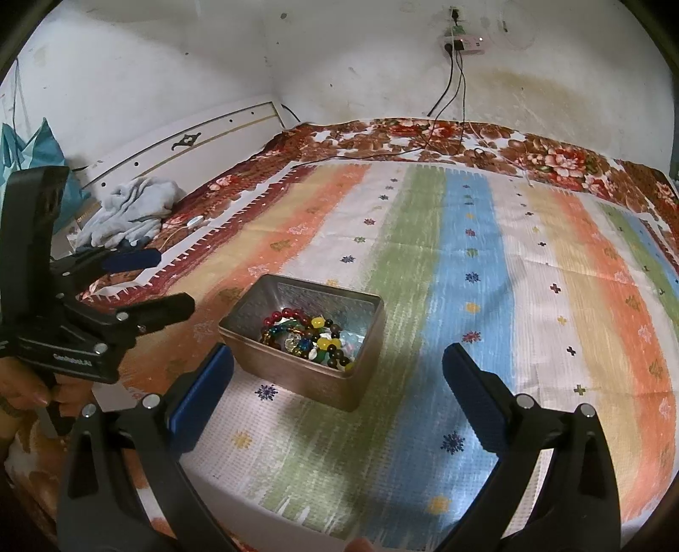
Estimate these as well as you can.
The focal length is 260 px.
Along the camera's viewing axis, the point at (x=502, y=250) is 37.0 cm out.
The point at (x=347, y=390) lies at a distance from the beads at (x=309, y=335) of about 10.8 cm.
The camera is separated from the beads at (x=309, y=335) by 29.2 cm.
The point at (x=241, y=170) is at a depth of 89.0 cm.
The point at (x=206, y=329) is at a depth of 31.1 cm.
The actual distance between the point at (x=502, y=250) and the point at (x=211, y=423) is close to 47.4 cm.
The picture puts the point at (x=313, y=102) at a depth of 112.9 cm.
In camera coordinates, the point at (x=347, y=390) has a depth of 19.5 cm.
